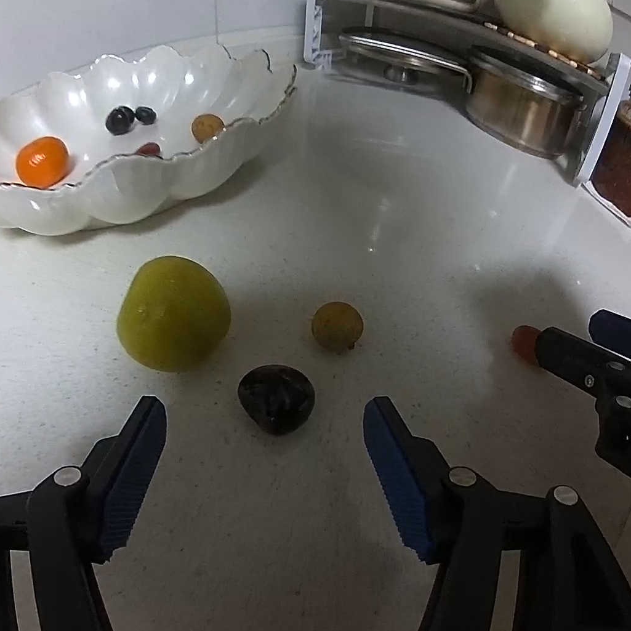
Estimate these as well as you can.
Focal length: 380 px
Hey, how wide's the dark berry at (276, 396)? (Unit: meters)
0.025 m

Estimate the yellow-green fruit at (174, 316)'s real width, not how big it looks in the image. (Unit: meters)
0.041 m

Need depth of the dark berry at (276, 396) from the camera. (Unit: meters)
0.135 m

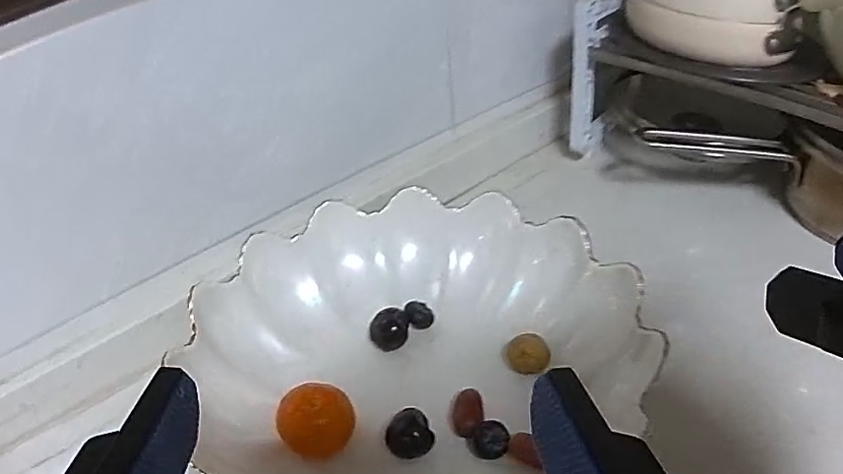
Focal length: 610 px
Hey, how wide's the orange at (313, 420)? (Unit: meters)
0.044 m

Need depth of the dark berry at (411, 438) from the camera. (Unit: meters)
0.313 m

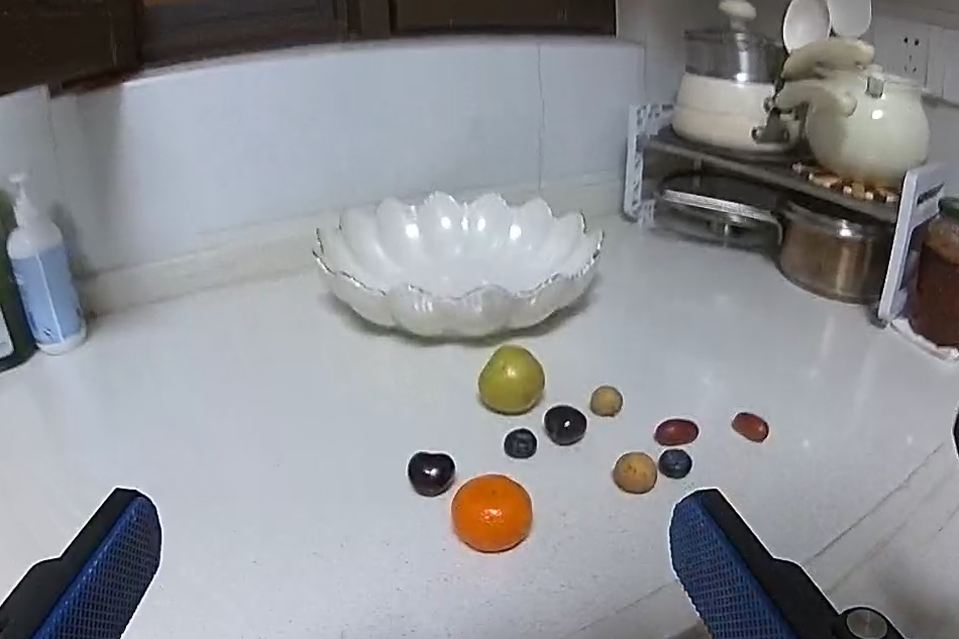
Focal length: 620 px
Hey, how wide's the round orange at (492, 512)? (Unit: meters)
0.044 m

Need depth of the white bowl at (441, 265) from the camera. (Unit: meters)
0.679 m

